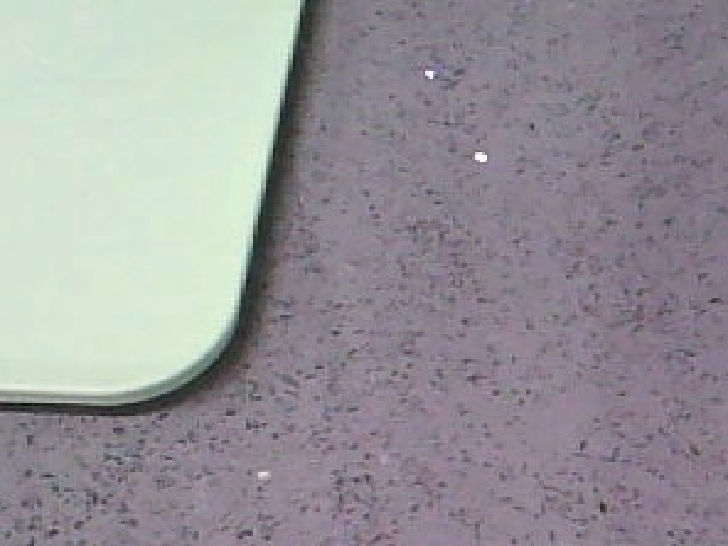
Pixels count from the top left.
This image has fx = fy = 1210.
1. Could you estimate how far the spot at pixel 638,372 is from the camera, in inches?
13.8 in
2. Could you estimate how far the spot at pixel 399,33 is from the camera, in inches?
18.3 in
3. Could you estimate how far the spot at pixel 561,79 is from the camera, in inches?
17.4 in
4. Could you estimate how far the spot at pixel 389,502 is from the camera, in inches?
12.8 in
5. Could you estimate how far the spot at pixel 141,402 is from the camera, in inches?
14.0 in
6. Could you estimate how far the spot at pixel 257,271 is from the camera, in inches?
15.2 in
